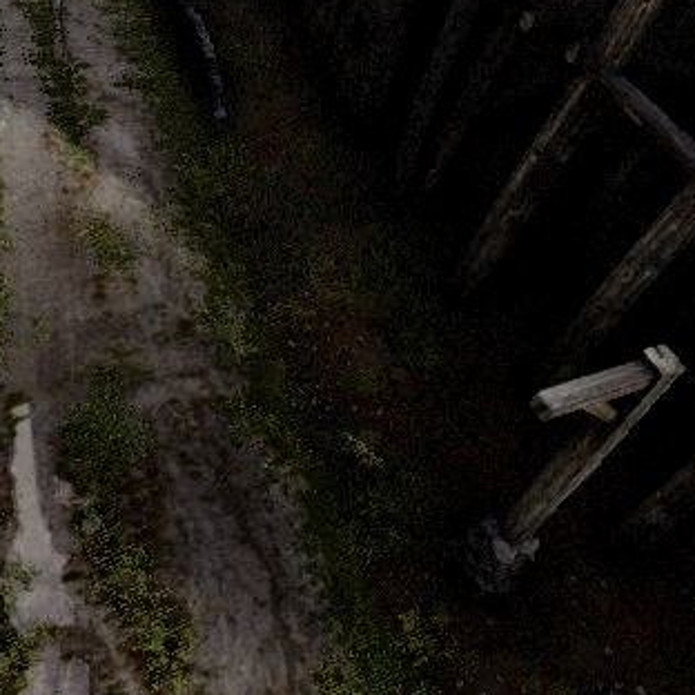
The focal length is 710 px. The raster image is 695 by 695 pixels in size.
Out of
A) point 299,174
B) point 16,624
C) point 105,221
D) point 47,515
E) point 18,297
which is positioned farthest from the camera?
point 299,174

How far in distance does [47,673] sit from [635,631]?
757 cm

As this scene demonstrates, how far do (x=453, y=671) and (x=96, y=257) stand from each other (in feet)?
26.1

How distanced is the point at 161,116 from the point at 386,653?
1057 centimetres

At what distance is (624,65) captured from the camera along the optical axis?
382 inches

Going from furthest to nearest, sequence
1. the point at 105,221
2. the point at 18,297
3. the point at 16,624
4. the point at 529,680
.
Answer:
the point at 105,221 > the point at 18,297 > the point at 529,680 > the point at 16,624

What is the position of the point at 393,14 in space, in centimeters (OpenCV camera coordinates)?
(89, -666, 1342)

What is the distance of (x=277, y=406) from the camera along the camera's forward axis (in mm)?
11106

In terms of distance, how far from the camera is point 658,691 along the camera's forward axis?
34.4 feet

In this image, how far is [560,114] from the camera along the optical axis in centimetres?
1050

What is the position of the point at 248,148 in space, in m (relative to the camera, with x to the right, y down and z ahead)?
(-2.14, -4.29, 14.50)

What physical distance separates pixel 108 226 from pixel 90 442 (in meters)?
4.09

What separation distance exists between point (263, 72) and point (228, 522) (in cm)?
1056

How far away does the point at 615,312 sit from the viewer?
415 inches

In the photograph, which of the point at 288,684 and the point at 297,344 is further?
the point at 297,344

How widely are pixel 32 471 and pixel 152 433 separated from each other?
1.68m

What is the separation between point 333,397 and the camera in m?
11.7

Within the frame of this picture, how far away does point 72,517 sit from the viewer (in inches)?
369

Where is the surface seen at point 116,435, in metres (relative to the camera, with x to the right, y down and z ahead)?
(-3.28, 1.16, 10.06)

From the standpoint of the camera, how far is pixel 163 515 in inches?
385

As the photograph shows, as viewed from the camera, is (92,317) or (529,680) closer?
(529,680)

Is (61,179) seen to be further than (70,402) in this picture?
Yes

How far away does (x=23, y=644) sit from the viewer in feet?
27.6
